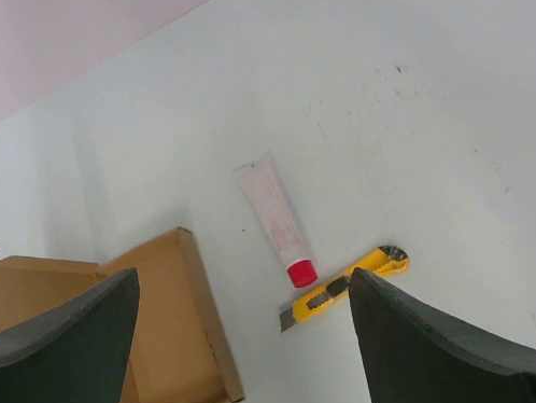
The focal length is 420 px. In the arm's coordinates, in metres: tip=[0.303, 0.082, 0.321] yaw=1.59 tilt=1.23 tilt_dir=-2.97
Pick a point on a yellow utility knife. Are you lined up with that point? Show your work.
Yellow utility knife: pixel (386, 261)
Where the gripper would land, going straight down: (364, 333)
Error right in the image ≈ 0.029 m
Error up in the image ≈ 0.068 m
Image right, in the arm's axes = (cos(yaw), sin(yaw)) = (cos(1.59), sin(1.59)) = (-0.019, 1.000)
Image up, in the arm's axes = (-sin(yaw), cos(yaw)) = (-1.000, -0.019)
Move = error right · image right + error up · image up = 0.029 · (-0.019, 1.000) + 0.068 · (-1.000, -0.019) = (-0.069, 0.028) m
Target = tip + move = (0.303, 0.082) + (-0.069, 0.028) = (0.234, 0.110) m
Length of the move = √((-0.069)² + 0.028²) = 0.074 m
Lined up (within 0.02 m)? 0.074 ≥ 0.02, so no
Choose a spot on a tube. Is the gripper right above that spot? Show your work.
Tube: pixel (257, 178)
Where the gripper would land, going straight down: (364, 333)
Error right in the image ≈ -0.107 m
Error up in the image ≈ 0.183 m
Image right, in the arm's axes = (cos(yaw), sin(yaw)) = (cos(1.59), sin(1.59)) = (-0.019, 1.000)
Image up, in the arm's axes = (-sin(yaw), cos(yaw)) = (-1.000, -0.019)
Move = error right · image right + error up · image up = -0.107 · (-0.019, 1.000) + 0.183 · (-1.000, -0.019) = (-0.181, -0.110) m
Target = tip + move = (0.303, 0.082) + (-0.181, -0.110) = (0.122, -0.028) m
Length of the move = √((-0.181)² + (-0.110)²) = 0.212 m
Lined up (within 0.02 m)? 0.212 ≥ 0.02, so no
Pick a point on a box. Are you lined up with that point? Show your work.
Box: pixel (181, 377)
Where the gripper would land, going straight down: (364, 333)
Error right in the image ≈ -0.205 m
Error up in the image ≈ -0.043 m
Image right, in the arm's axes = (cos(yaw), sin(yaw)) = (cos(1.59), sin(1.59)) = (-0.019, 1.000)
Image up, in the arm's axes = (-sin(yaw), cos(yaw)) = (-1.000, -0.019)
Move = error right · image right + error up · image up = -0.205 · (-0.019, 1.000) + (-0.043) · (-1.000, -0.019) = (0.047, -0.204) m
Target = tip + move = (0.303, 0.082) + (0.047, -0.204) = (0.350, -0.122) m
Length of the move = √(0.047² + (-0.204)²) = 0.209 m
Lined up (within 0.02 m)? 0.209 ≥ 0.02, so no
